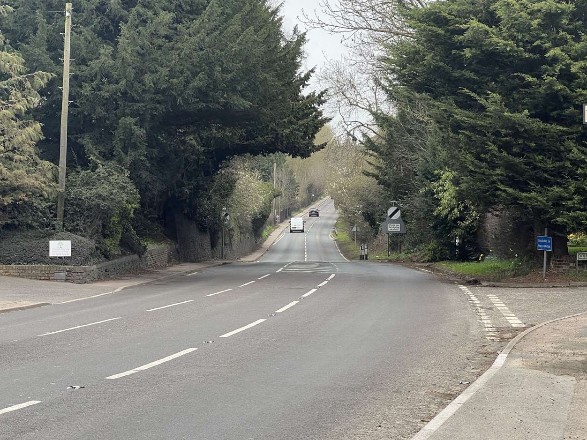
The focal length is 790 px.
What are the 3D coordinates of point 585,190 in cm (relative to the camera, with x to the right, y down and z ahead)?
(864, -87, 2326)

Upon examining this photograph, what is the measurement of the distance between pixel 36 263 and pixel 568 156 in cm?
1708

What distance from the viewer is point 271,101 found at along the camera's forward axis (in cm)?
3352

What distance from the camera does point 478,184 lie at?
24.7 meters

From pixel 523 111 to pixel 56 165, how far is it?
17545mm

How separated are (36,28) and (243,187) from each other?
1462 inches

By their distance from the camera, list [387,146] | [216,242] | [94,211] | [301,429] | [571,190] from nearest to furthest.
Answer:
[301,429] < [571,190] < [94,211] < [387,146] < [216,242]

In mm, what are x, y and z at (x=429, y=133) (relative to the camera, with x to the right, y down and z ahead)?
(7255, -4596, 41942)

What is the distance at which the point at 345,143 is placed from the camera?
43.9 m

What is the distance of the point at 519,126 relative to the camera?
76.6 ft

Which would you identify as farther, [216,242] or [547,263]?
[216,242]

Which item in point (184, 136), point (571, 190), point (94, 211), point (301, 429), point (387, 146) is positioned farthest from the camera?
point (387, 146)

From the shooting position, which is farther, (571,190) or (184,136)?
(184,136)

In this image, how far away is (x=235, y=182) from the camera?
159 feet

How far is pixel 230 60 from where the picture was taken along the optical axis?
2880 centimetres

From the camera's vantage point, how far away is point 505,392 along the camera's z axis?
8.50 m

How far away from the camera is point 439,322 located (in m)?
15.7

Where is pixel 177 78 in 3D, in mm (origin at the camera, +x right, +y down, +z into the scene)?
(-4219, -5148, 28667)

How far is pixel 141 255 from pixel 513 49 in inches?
681

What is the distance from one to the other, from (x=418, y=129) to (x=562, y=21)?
66.5ft

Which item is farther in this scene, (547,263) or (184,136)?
(184,136)

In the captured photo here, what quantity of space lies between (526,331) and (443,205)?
91.3 feet

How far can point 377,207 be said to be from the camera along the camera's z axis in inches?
2477
